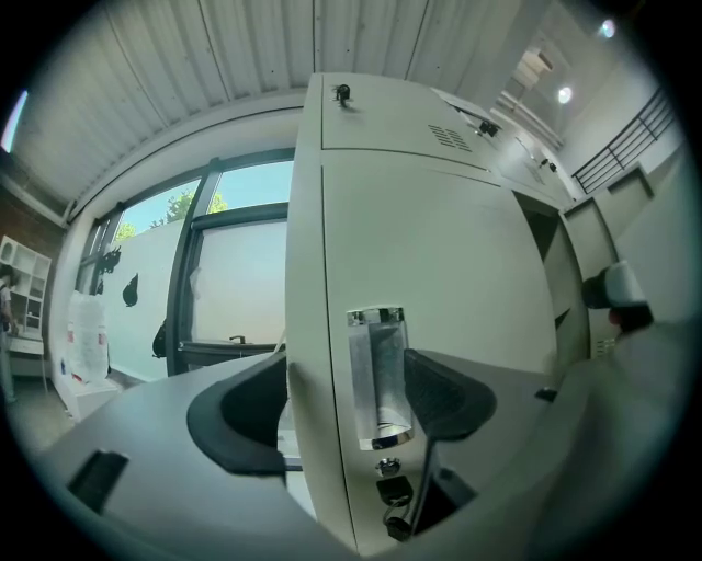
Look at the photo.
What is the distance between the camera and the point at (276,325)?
30.4 in.
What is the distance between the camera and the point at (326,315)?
4.5 in.
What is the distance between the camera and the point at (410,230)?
5.5 in.
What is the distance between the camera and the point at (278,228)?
36.7 in.
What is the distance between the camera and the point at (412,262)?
5.1 in.
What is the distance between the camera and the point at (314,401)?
3.8 in.
